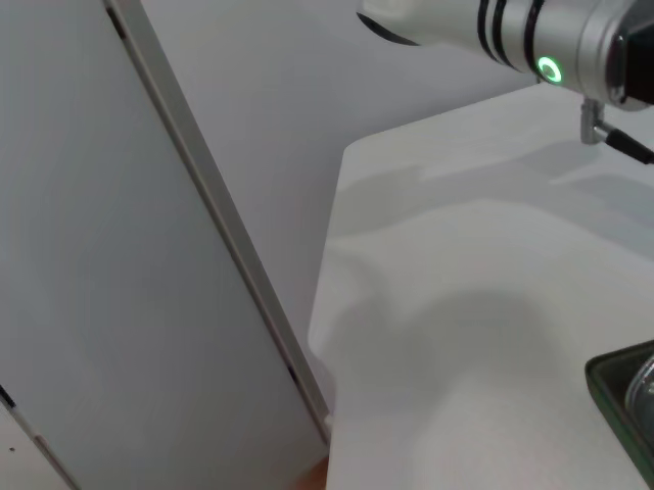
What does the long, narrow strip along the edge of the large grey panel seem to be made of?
The strip seems to be made of metal.
how far away is the surface at (543, 185) from the camera in this shot
A rough figure will do.
roughly 19 inches
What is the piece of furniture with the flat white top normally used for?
Putting things on
depth of the spot near (623, 392)
A rough figure will do.
roughly 10 inches
How far away does the surface at (101, 383) sit from the point where this was shot? A rough figure will do.
roughly 41 inches
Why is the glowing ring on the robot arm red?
It's green, not red
